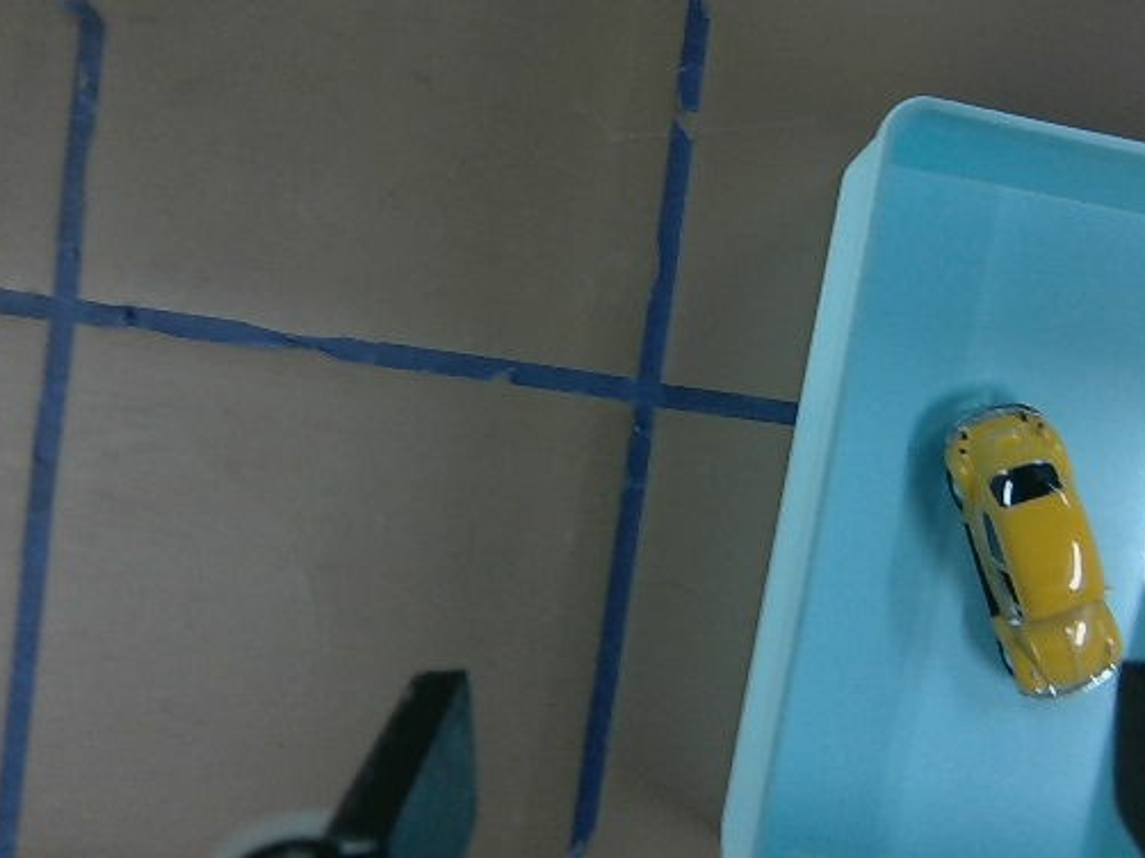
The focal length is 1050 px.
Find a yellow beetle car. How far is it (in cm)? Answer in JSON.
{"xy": [1009, 471], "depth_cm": 42.2}
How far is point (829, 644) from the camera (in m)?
0.454
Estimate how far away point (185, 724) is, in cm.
44.3
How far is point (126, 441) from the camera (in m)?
0.434
